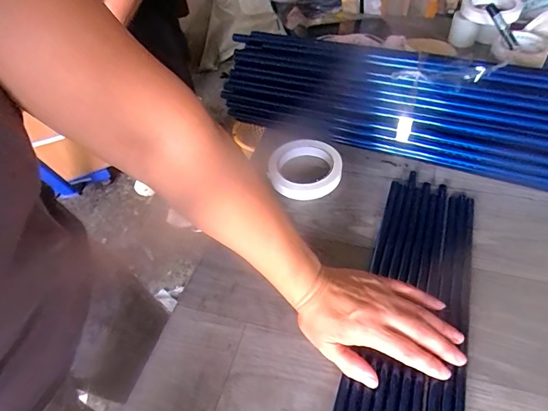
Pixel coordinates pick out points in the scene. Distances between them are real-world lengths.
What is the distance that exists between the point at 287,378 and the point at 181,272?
107.2 cm

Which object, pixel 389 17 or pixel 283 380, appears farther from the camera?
pixel 389 17

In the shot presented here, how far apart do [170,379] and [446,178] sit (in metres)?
0.41

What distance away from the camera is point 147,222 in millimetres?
1559

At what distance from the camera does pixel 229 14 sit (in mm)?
2051

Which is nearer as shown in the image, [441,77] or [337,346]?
[337,346]

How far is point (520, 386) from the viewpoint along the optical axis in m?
0.33

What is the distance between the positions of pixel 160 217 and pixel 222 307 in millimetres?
1209

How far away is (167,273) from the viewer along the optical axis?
54.02 inches

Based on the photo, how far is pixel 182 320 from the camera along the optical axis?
407 millimetres

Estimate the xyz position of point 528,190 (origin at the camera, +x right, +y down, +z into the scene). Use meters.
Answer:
(0.325, -0.019, 0.463)

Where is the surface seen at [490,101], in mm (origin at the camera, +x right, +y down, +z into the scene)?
(266, -128, 447)

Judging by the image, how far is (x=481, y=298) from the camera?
15.27 inches

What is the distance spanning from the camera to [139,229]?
155.7 cm

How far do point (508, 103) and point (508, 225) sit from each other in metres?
0.15

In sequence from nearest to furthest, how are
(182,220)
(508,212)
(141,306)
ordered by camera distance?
(508,212), (141,306), (182,220)

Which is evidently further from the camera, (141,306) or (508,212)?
(141,306)

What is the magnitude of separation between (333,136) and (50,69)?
0.39 metres

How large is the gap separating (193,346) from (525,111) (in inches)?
18.16

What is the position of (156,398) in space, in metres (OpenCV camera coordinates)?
(-0.110, 0.181, 0.361)

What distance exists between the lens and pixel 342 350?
1.123 feet

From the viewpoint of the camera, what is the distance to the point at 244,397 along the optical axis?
354 millimetres

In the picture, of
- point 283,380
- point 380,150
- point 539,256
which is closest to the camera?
point 283,380
